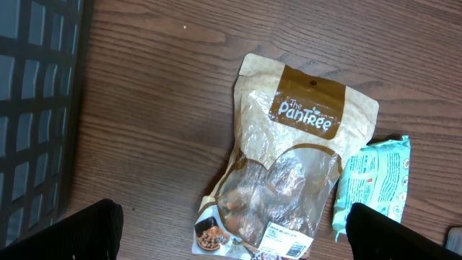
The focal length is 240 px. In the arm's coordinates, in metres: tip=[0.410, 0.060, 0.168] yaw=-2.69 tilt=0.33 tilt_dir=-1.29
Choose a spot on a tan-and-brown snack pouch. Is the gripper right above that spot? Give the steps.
Tan-and-brown snack pouch: pixel (305, 118)
Where the gripper would land: (221, 140)
Gap right in the picture ≈ 0.082 m
Gap up in the picture ≈ 0.028 m
Picture right, in the arm's axes = (cos(yaw), sin(yaw)) = (cos(-2.69), sin(-2.69)) = (-0.900, -0.436)
Picture up, in the arm's axes = (-sin(yaw), cos(yaw)) = (0.436, -0.900)
Move = gap right × picture right + gap up × picture up = 0.082 × (-0.900, -0.436) + 0.028 × (0.436, -0.900) = (-0.062, -0.061) m
New position = tip + move = (0.410, 0.060) + (-0.062, -0.061) = (0.348, -0.001) m
Length of the move = √((-0.062)² + (-0.061)²) = 0.087 m
Lined up (within 0.02 m)? 0.087 ≥ 0.02, so no
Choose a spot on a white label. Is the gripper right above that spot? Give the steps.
White label: pixel (284, 243)
Where the gripper would land: (221, 140)
Gap right in the picture ≈ 0.067 m
Gap up in the picture ≈ -0.105 m
Picture right, in the arm's axes = (cos(yaw), sin(yaw)) = (cos(-2.69), sin(-2.69)) = (-0.900, -0.436)
Picture up, in the arm's axes = (-sin(yaw), cos(yaw)) = (0.436, -0.900)
Move = gap right × picture right + gap up × picture up = 0.067 × (-0.900, -0.436) + (-0.105) × (0.436, -0.900) = (-0.106, 0.065) m
New position = tip + move = (0.410, 0.060) + (-0.106, 0.065) = (0.304, 0.125) m
Length of the move = √((-0.106)² + 0.065²) = 0.124 m
Lined up (within 0.02 m)? 0.124 ≥ 0.02, so no
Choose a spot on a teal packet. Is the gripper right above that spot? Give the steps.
Teal packet: pixel (374, 178)
Where the gripper would land: (221, 140)
Gap right in the picture ≈ 0.166 m
Gap up in the picture ≈ -0.037 m
Picture right, in the arm's axes = (cos(yaw), sin(yaw)) = (cos(-2.69), sin(-2.69)) = (-0.900, -0.436)
Picture up, in the arm's axes = (-sin(yaw), cos(yaw)) = (0.436, -0.900)
Move = gap right × picture right + gap up × picture up = 0.166 × (-0.900, -0.436) + (-0.037) × (0.436, -0.900) = (-0.166, -0.039) m
New position = tip + move = (0.410, 0.060) + (-0.166, -0.039) = (0.244, 0.021) m
Length of the move = √((-0.166)² + (-0.039)²) = 0.171 m
Lined up (within 0.02 m)? 0.171 ≥ 0.02, so no
